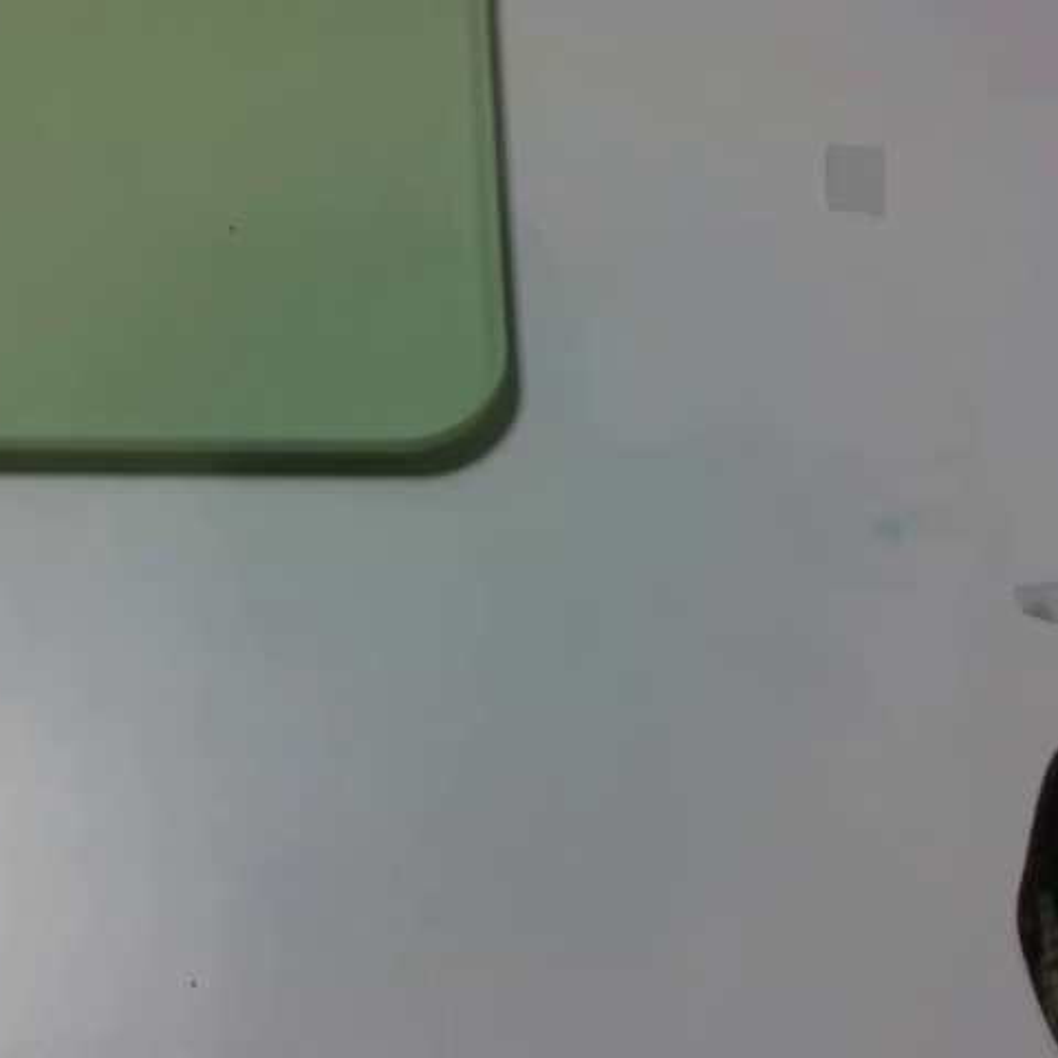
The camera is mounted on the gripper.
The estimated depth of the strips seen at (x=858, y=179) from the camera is 0.468 m.
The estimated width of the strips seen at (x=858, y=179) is 0.020 m.
